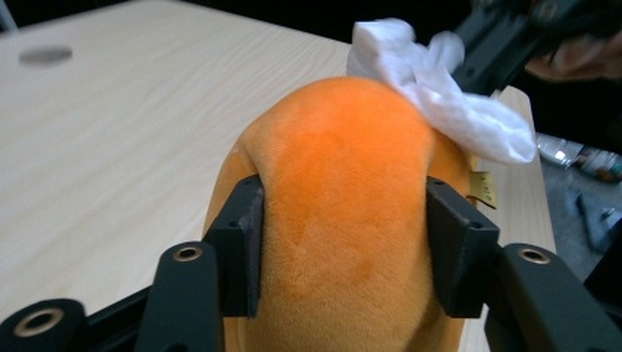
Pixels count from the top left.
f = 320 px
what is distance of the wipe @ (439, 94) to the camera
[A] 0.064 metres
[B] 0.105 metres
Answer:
[B]
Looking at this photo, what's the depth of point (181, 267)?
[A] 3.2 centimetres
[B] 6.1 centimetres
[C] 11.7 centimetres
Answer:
[B]
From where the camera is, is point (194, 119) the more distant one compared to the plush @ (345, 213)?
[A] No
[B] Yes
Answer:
[B]
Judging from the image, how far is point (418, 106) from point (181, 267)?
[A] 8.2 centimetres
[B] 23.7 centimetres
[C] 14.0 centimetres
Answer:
[A]
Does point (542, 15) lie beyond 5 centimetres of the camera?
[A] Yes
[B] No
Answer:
[A]
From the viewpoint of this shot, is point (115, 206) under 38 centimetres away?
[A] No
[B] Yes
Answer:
[B]
